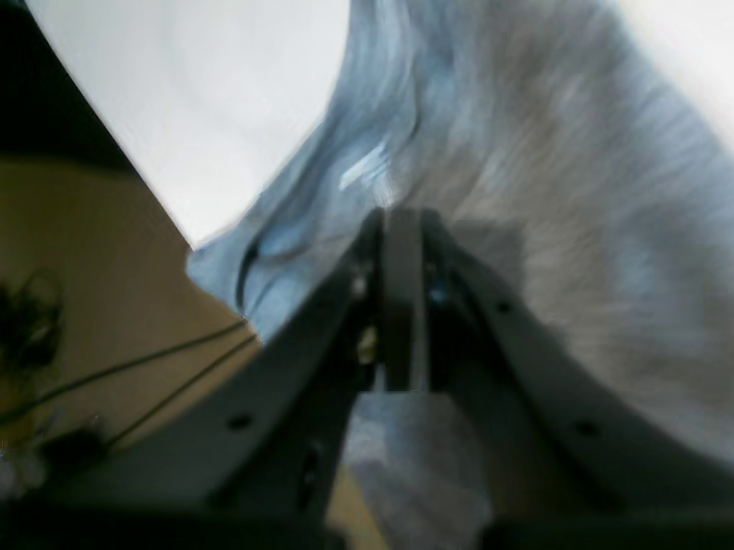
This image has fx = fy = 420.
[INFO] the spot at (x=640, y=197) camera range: 15 cm
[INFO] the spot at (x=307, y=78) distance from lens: 22 cm
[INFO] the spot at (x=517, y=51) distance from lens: 16 cm
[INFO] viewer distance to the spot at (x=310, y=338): 8 cm
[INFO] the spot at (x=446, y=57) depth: 18 cm
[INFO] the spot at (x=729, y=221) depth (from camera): 14 cm
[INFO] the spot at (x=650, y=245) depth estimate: 15 cm
